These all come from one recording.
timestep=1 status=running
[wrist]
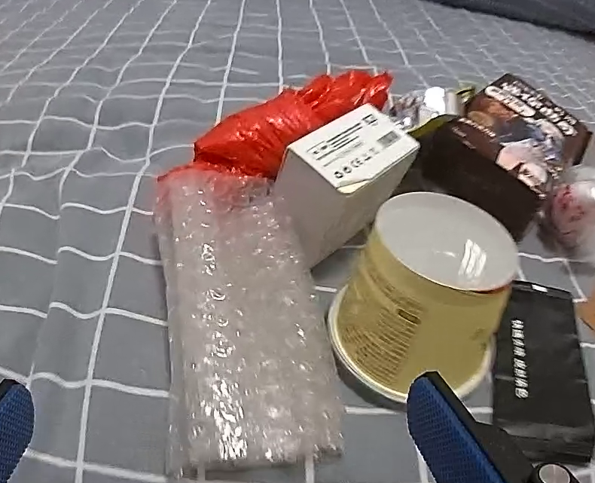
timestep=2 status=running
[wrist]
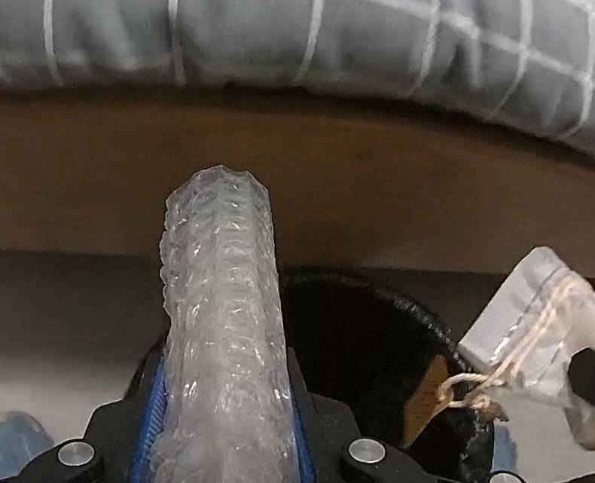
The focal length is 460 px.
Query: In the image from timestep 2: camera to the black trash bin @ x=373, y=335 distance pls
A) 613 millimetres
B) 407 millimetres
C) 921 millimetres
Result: B
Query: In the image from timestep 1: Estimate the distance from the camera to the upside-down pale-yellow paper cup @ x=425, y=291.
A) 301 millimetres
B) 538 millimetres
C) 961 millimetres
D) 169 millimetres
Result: D
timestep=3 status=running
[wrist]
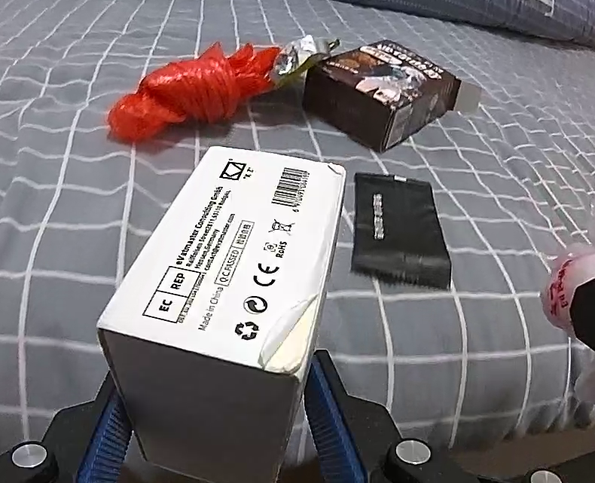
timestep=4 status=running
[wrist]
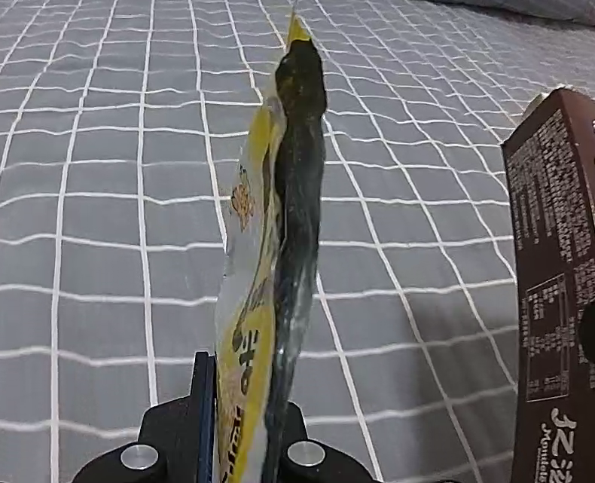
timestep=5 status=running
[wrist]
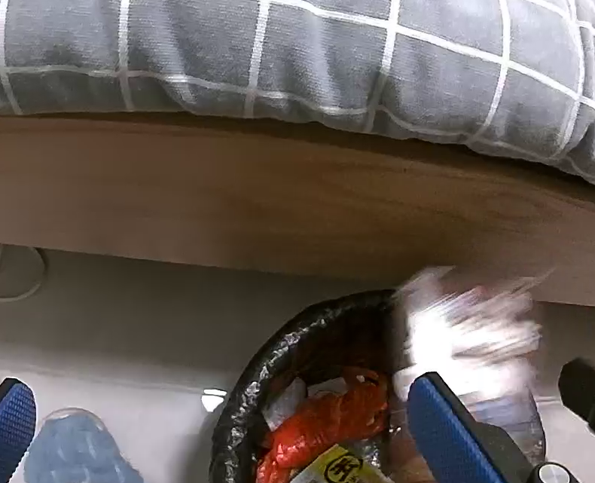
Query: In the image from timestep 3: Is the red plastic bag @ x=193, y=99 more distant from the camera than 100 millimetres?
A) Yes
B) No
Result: A
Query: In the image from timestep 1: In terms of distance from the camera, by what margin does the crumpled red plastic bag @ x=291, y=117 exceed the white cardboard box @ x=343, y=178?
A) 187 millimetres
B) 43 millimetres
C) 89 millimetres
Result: B
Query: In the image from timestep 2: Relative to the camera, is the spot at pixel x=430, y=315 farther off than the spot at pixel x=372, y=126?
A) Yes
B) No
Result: A
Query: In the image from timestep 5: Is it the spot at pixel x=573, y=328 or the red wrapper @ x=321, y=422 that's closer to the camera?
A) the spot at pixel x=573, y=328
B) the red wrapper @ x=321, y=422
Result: B
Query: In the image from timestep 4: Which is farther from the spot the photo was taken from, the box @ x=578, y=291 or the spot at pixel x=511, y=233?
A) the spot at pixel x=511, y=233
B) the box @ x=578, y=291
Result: A
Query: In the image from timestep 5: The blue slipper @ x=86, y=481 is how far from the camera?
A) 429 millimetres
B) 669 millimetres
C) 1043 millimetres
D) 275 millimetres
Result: A
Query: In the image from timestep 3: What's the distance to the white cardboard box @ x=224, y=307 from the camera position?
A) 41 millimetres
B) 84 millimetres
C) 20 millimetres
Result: B
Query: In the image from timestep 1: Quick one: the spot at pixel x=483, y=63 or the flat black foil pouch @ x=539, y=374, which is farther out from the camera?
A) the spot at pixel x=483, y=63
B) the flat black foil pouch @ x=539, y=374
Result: A
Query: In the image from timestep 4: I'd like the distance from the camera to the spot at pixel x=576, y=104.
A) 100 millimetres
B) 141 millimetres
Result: B
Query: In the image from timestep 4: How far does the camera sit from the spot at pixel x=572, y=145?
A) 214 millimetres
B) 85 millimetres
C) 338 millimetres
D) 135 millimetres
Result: D
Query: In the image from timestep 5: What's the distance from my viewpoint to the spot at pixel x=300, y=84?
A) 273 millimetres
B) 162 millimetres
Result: B
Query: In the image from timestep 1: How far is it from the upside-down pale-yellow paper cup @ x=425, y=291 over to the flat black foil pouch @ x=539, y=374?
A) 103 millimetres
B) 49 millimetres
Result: A
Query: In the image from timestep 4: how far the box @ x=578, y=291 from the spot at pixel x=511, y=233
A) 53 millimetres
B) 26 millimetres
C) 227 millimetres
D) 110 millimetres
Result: C
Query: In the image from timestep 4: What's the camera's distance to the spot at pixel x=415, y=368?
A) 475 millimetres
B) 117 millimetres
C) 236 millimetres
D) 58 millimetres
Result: C
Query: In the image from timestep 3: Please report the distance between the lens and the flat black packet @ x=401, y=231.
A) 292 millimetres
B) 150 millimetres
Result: A
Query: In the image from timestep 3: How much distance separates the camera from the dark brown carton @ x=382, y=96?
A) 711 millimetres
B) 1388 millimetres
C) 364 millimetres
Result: C
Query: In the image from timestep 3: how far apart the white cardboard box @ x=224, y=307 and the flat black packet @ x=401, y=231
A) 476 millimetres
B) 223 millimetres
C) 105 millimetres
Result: B
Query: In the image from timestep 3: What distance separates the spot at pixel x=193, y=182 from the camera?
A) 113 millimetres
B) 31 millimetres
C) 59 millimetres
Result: A
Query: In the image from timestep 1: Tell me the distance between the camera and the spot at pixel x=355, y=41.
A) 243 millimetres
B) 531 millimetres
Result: B
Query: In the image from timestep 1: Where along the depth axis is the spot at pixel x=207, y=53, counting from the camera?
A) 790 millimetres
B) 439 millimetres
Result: B
